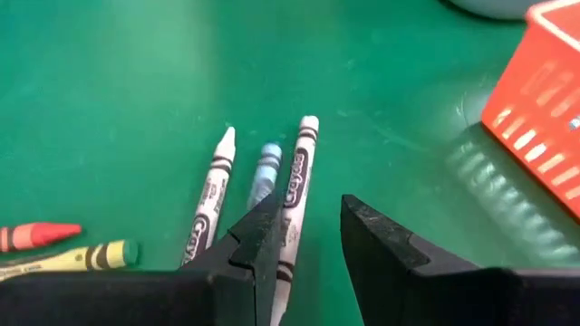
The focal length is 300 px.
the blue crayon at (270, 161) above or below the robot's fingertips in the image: above
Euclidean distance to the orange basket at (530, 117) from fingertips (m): 0.103
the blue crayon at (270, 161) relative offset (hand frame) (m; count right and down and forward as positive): [-0.019, -0.012, 0.020]
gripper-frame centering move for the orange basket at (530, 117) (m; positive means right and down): [0.094, -0.029]
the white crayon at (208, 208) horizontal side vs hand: left
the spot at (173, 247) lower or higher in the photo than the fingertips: lower
